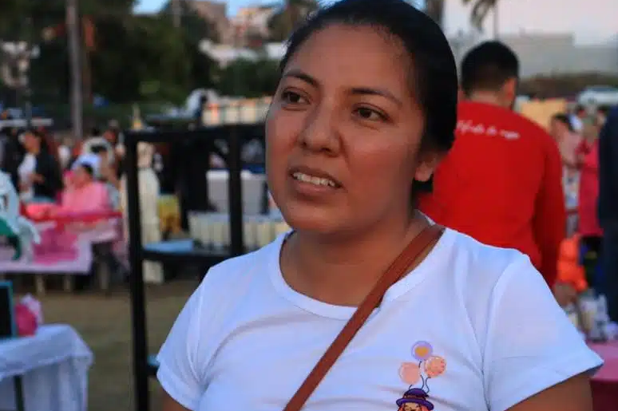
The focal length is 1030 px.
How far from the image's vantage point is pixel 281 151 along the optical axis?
5.32 ft

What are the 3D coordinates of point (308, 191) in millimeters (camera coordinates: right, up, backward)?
(-1, 22, -1581)

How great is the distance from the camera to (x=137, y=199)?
16.0 feet

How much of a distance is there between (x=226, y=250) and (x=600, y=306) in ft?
5.58

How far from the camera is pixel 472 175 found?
3.79 meters

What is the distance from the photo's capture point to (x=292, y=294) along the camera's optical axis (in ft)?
5.61

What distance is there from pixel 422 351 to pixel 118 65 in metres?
50.1

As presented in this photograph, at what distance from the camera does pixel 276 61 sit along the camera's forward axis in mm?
1858

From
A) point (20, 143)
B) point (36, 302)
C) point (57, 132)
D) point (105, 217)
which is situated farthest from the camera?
point (57, 132)

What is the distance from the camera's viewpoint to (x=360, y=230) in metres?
1.66

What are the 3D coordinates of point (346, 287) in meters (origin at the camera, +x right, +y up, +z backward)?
(0.06, -0.14, -1.69)

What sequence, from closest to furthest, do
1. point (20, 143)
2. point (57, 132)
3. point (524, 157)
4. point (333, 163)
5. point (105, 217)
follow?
1. point (333, 163)
2. point (524, 157)
3. point (105, 217)
4. point (20, 143)
5. point (57, 132)

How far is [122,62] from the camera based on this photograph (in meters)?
50.3

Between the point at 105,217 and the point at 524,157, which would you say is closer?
the point at 524,157

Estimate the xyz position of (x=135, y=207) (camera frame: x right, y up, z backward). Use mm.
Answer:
(-828, -8, -4911)

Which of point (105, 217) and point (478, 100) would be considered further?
point (105, 217)

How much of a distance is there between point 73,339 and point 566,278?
4362 mm

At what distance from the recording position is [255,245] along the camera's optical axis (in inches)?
189

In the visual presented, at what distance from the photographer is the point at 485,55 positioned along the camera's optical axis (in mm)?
4144

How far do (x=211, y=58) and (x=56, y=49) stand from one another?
1186 cm

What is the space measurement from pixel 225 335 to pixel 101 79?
50470mm

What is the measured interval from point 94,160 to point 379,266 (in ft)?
37.0

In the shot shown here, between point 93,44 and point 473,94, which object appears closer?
point 473,94
